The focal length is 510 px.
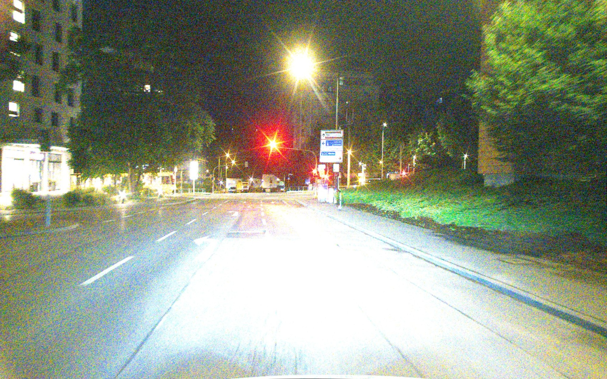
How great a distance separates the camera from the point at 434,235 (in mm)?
16005

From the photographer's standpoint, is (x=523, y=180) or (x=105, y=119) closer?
(x=523, y=180)

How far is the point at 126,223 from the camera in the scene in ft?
63.2

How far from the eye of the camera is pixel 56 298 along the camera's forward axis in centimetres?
666

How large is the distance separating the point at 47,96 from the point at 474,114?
46398 mm

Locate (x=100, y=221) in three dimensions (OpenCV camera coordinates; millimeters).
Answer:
(-8186, 1318, 20048)

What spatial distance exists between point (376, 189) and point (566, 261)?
22155 mm

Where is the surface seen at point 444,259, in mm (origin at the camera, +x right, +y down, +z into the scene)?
(2960, 1515, 11078)

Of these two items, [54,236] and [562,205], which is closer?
[562,205]

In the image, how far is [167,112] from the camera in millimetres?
42210

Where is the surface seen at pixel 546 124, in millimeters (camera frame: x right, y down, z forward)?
(6144, -1521, 13177)

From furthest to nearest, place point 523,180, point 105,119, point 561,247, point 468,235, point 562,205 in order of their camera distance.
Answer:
1. point 105,119
2. point 523,180
3. point 468,235
4. point 562,205
5. point 561,247

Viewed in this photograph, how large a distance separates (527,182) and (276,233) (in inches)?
389

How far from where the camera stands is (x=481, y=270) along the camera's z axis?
9.60m

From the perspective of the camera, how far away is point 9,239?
13238 mm

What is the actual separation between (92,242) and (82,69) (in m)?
30.7

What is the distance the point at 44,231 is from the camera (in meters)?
15.1

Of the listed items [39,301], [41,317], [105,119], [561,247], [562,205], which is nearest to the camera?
[41,317]

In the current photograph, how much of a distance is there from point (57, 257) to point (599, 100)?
36.2 ft

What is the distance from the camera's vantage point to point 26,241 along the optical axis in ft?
42.0

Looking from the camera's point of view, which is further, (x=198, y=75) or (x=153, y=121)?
(x=198, y=75)

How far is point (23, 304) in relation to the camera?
628 cm

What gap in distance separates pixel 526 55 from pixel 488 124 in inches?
74.4
